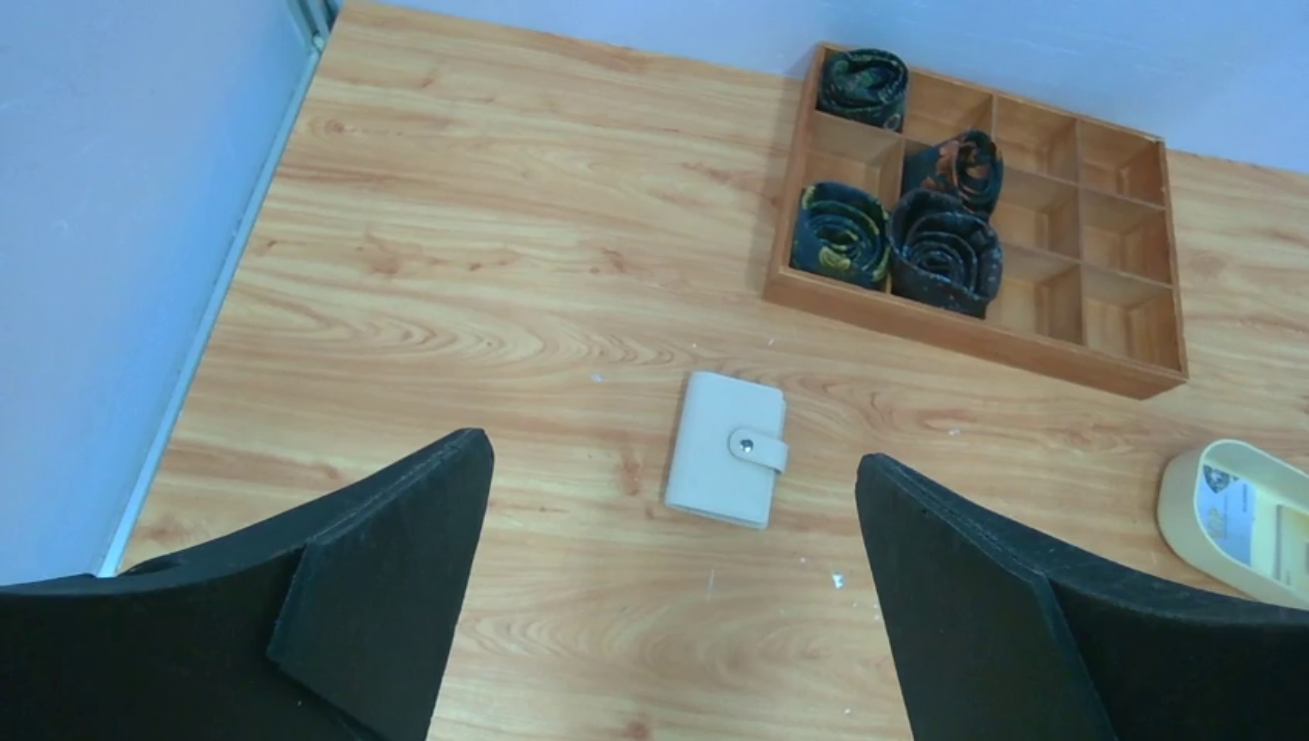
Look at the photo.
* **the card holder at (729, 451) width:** 8.3 cm
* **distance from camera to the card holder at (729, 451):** 49.2 cm
